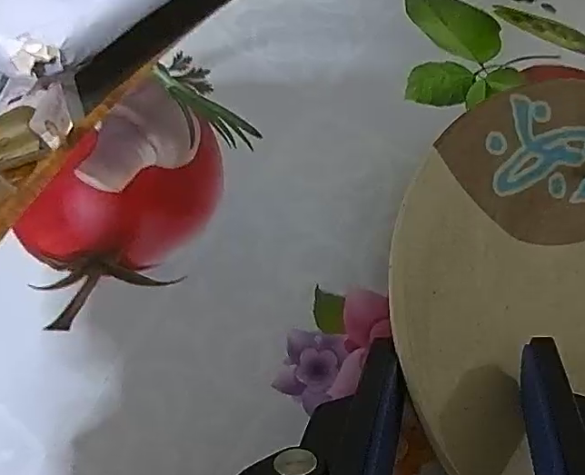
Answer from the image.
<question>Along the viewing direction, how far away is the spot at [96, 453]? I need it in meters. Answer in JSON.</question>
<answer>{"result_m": 0.121}</answer>
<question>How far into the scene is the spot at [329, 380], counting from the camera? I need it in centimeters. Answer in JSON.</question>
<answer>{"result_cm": 13.3}</answer>
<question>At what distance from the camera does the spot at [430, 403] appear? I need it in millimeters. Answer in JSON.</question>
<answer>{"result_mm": 114}</answer>
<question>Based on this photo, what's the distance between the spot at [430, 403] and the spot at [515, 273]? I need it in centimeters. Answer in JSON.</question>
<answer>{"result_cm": 4.5}</answer>
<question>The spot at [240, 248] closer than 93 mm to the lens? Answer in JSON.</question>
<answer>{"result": false}</answer>
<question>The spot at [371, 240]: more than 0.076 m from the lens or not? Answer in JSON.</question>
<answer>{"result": true}</answer>
